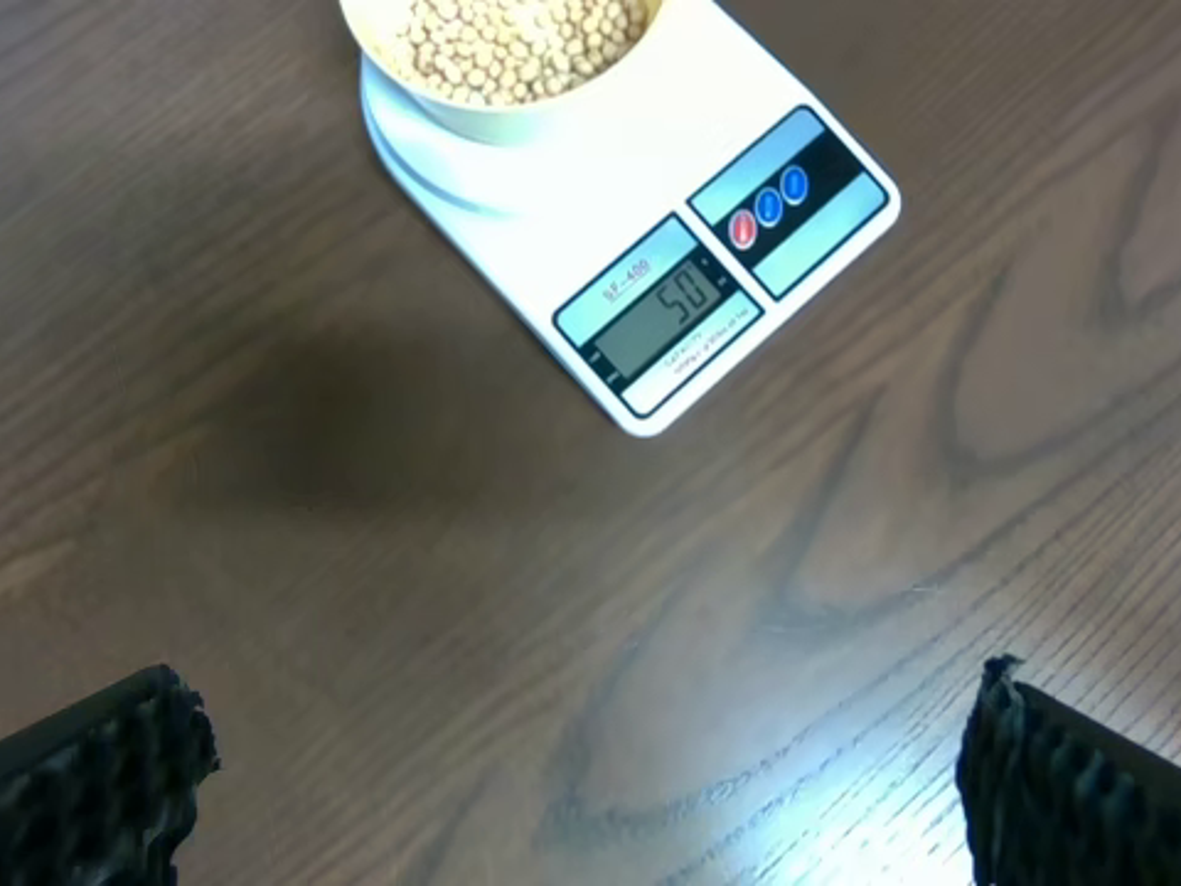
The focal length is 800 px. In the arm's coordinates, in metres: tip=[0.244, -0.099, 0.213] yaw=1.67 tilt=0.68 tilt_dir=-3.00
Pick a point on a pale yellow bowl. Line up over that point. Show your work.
Pale yellow bowl: pixel (515, 124)
Spot straight below the gripper: (607, 656)
Error right in the picture: about -0.031 m
Error up in the picture: about 0.182 m
Picture right, in the arm's axes = (cos(yaw), sin(yaw)) = (cos(1.67), sin(1.67)) = (-0.099, 0.995)
Picture up, in the arm's axes = (-sin(yaw), cos(yaw)) = (-0.995, -0.099)
Move = error right * picture right + error up * picture up = -0.031 * (-0.099, 0.995) + 0.182 * (-0.995, -0.099) = (-0.178, -0.049) m
Target = tip + move = (0.244, -0.099) + (-0.178, -0.049) = (0.066, -0.148) m
Distance to move = sqrt((-0.178)^2 + (-0.049)^2) = 0.185 m
Lined up already (within 0.02 m)? 0.185 >= 0.02, so no
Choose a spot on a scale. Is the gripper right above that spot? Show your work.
Scale: pixel (658, 225)
Spot straight below the gripper: (607, 656)
Error right in the picture: about 0.021 m
Error up in the picture: about 0.168 m
Picture right, in the arm's axes = (cos(yaw), sin(yaw)) = (cos(1.67), sin(1.67)) = (-0.099, 0.995)
Picture up, in the arm's axes = (-sin(yaw), cos(yaw)) = (-0.995, -0.099)
Move = error right * picture right + error up * picture up = 0.021 * (-0.099, 0.995) + 0.168 * (-0.995, -0.099) = (-0.169, 0.004) m
Target = tip + move = (0.244, -0.099) + (-0.169, 0.004) = (0.075, -0.095) m
Distance to move = sqrt((-0.169)^2 + 0.004^2) = 0.169 m
Lined up (within 0.02 m)? 0.169 >= 0.02, so no
